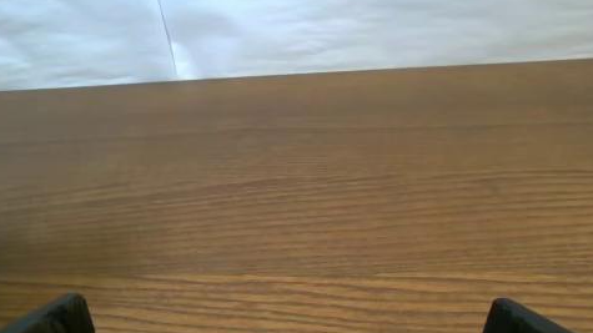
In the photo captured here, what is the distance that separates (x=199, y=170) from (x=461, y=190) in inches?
9.99

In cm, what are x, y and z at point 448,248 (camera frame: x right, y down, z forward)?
(11.5, 6.3, 30.9)

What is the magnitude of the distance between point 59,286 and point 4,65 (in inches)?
19.54

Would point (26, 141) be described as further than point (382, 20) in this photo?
No

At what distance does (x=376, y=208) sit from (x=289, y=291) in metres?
0.11

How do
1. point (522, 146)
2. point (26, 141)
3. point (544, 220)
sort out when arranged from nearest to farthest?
point (544, 220), point (522, 146), point (26, 141)

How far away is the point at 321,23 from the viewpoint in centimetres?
57.7

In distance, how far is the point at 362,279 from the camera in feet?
0.95

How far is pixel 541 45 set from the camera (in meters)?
0.58

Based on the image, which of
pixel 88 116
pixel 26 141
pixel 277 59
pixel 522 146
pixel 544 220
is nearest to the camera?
pixel 544 220

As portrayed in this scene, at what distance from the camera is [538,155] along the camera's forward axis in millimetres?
402

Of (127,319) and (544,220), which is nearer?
(127,319)

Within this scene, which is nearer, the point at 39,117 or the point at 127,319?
the point at 127,319

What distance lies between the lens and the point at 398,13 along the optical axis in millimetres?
565

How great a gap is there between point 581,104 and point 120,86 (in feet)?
2.01

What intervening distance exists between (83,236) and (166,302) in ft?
0.40

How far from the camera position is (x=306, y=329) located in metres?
0.26

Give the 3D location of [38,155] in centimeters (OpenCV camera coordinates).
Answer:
(-30.5, -1.3, 47.4)

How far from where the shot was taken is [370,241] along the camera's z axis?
1.055 ft

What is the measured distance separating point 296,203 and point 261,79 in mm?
291

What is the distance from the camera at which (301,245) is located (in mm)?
323

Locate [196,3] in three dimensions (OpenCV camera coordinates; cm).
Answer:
(-13.7, -22.3, 57.0)

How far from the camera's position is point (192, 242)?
33.4cm
